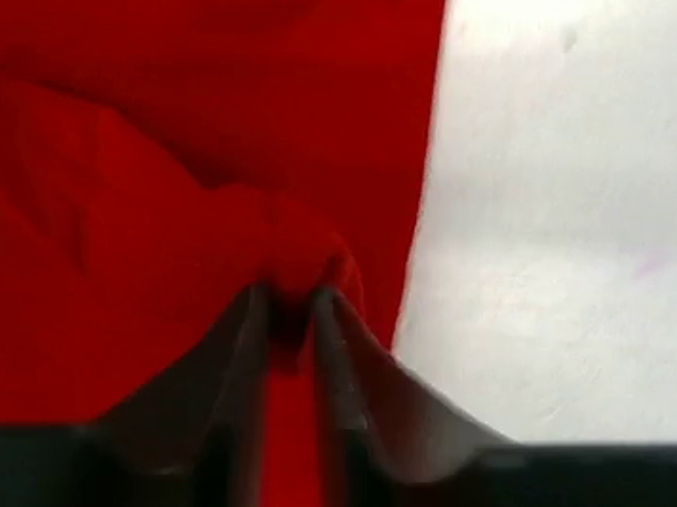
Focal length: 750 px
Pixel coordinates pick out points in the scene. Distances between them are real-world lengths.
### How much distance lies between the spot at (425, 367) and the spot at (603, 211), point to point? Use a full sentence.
In the real scene, the spot at (425, 367) and the spot at (603, 211) are separated by 71 mm, point to point.

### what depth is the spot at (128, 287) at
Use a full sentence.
The depth at the spot at (128, 287) is 199 mm.

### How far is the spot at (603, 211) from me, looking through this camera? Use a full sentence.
The estimated depth of the spot at (603, 211) from the camera is 224 mm.

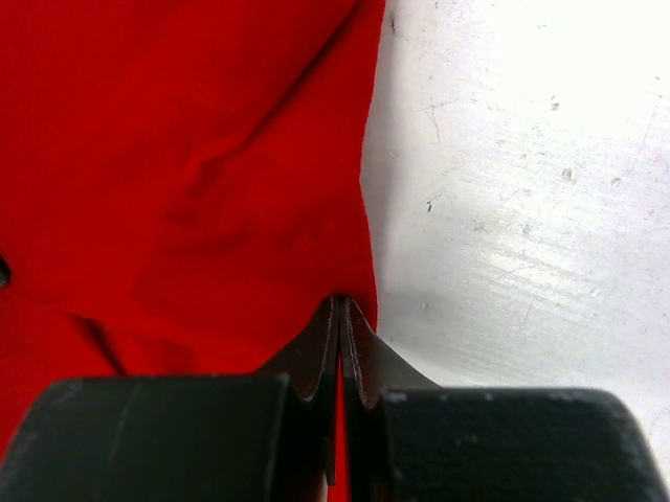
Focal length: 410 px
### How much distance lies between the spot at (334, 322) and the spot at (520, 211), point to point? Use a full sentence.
In the real scene, the spot at (334, 322) and the spot at (520, 211) are separated by 66 mm, point to point.

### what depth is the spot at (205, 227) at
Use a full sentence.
The depth at the spot at (205, 227) is 142 mm.

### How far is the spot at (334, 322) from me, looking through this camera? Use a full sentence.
The estimated depth of the spot at (334, 322) from the camera is 117 mm.

